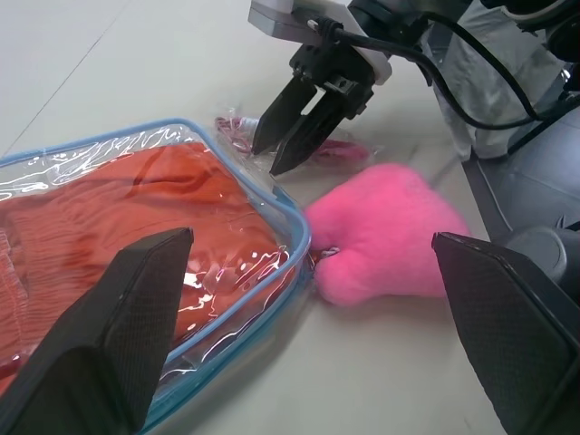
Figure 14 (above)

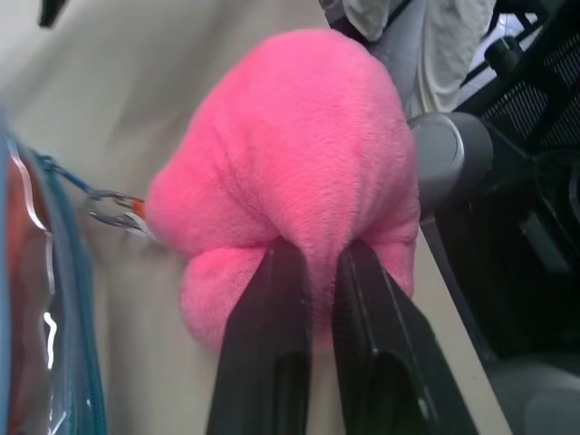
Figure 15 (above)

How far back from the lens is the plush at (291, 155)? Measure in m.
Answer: Somewhere near 0.084 m.
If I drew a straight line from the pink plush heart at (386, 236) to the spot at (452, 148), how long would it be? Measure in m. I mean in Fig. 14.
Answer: About 0.154 m.
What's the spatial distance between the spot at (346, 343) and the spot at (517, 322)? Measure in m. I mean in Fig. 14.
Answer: Approximately 0.152 m.
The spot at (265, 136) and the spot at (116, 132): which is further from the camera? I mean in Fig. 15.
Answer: The spot at (116, 132) is further away.
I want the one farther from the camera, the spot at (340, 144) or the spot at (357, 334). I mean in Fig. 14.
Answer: That would be the spot at (340, 144).
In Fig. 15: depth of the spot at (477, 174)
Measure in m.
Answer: I'd estimate 0.327 m.
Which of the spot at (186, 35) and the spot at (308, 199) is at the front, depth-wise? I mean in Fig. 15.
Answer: The closer one is the spot at (308, 199).
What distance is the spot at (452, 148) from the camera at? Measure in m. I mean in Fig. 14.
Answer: Estimated at 0.316 m.
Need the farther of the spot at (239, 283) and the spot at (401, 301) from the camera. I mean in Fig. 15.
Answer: That would be the spot at (239, 283).
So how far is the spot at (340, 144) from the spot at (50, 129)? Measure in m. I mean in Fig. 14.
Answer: Around 0.284 m, point to point.
